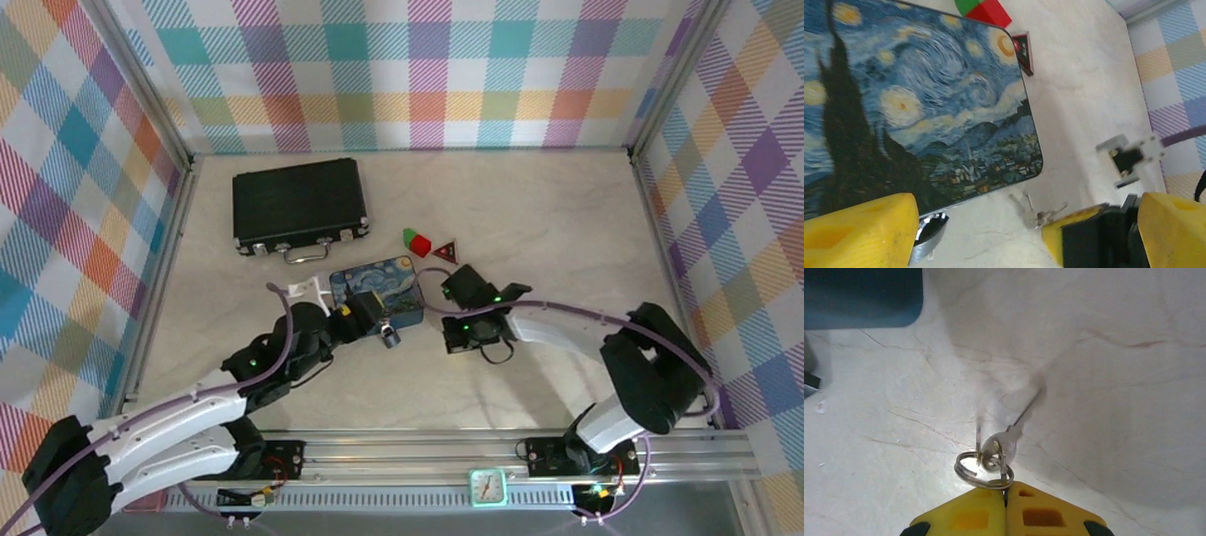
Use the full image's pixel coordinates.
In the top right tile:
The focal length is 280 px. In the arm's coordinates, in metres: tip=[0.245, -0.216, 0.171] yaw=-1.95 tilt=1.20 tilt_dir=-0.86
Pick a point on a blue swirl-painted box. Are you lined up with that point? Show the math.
Blue swirl-painted box: pixel (908, 87)
Where the gripper would land if lowered straight down: (847, 235)
Error right in the image ≈ -0.016 m, after correcting for the viewing angle (in raw pixels, the point is right of the landing spot)
Error up in the image ≈ 0.071 m
Image right, in the arm's axes = (cos(yaw), sin(yaw)) = (cos(-1.95), sin(-1.95)) = (-0.370, -0.929)
Image up, in the arm's axes = (-sin(yaw), cos(yaw)) = (0.929, -0.370)
Move = error right × image right + error up × image up = -0.016 × (-0.370, -0.929) + 0.071 × (0.929, -0.370) = (0.072, -0.011) m
New position = tip + move = (0.245, -0.216) + (0.072, -0.011) = (0.317, -0.227) m
Distance to move = √(0.072² + (-0.011)²) = 0.073 m
Lined up (within 0.02 m)? 0.073 ≥ 0.02, so no
